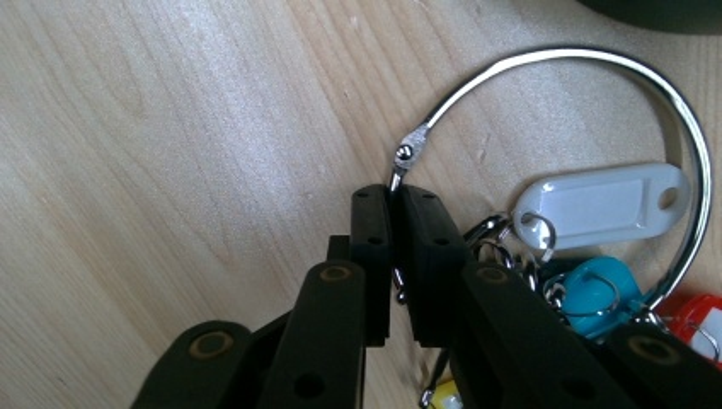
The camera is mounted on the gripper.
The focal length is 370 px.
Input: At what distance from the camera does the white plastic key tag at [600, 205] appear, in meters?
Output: About 0.100 meters from the camera.
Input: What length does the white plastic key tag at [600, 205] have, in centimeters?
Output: About 4.8 centimeters, I think.
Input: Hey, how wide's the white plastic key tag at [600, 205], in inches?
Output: About 0.8 inches across.
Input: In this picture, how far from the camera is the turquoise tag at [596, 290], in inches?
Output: Looks like 3.9 inches.
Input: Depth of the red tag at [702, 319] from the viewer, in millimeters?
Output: The depth is 107 millimeters.
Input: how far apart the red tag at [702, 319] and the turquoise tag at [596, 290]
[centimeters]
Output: roughly 3.9 centimeters
